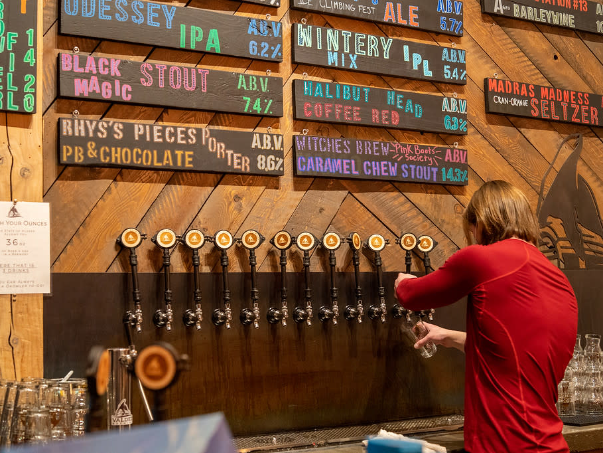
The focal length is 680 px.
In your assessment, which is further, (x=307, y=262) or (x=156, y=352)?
(x=307, y=262)

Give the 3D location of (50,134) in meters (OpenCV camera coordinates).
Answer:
(-0.98, -0.36, 2.67)

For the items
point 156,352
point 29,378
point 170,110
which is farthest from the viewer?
point 170,110

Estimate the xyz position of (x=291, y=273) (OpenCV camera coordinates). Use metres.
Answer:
(-0.04, 0.21, 3.05)

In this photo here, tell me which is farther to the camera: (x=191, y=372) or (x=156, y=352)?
(x=191, y=372)

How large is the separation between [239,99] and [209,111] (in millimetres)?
149

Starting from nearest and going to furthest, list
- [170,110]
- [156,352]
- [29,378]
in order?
[156,352]
[29,378]
[170,110]

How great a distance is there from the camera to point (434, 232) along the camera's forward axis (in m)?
3.46

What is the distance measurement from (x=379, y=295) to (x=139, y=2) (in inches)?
65.6

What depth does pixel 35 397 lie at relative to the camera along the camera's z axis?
213 centimetres

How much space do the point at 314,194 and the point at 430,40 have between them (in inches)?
43.5

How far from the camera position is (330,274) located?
3.13 m

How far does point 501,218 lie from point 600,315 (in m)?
1.85

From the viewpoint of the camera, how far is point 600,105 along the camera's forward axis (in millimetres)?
3974

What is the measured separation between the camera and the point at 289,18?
10.5 feet

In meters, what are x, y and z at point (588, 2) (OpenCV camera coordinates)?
(1.70, -1.33, 4.03)

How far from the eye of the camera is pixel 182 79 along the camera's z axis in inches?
115

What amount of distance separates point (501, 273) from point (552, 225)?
69.8 inches

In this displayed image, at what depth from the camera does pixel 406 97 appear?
341cm

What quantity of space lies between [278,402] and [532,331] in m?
1.25

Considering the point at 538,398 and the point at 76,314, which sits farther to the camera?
the point at 76,314

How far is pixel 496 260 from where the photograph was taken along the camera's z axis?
7.08 feet

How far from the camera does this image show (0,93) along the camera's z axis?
256cm
